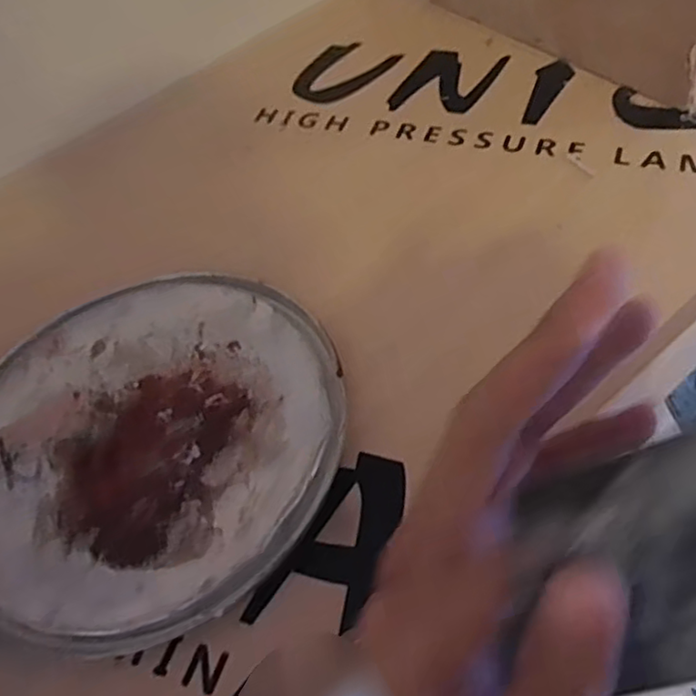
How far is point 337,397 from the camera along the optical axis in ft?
0.80

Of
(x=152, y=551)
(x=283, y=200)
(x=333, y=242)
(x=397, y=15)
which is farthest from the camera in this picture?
(x=397, y=15)

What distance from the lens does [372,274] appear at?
0.28 metres

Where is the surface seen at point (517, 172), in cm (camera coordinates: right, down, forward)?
(8.1, -8.4, 30.4)

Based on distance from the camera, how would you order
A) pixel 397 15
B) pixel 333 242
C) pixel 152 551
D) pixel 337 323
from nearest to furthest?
pixel 152 551 → pixel 337 323 → pixel 333 242 → pixel 397 15

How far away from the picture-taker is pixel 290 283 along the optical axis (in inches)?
10.85

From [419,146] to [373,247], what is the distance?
0.08 meters

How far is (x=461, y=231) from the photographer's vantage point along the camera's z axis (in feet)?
0.94

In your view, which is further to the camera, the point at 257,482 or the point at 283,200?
the point at 283,200

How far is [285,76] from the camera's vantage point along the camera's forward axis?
1.263 feet

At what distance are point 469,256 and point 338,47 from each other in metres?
0.19

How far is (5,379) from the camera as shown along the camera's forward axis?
0.910ft

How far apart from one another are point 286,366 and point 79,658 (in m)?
0.12

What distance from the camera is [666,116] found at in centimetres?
30.8

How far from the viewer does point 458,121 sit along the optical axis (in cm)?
33.3

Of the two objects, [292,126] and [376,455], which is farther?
[292,126]

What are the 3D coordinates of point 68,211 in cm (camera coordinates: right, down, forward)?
(-14.8, -7.3, 36.1)

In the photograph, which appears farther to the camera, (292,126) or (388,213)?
(292,126)

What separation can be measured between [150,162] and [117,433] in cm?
19.3

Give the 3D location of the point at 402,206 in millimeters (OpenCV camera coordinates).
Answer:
(26, -66, 301)

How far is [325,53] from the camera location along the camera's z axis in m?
0.39

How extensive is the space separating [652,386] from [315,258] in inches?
5.75

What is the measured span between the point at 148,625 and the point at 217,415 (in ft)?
0.25
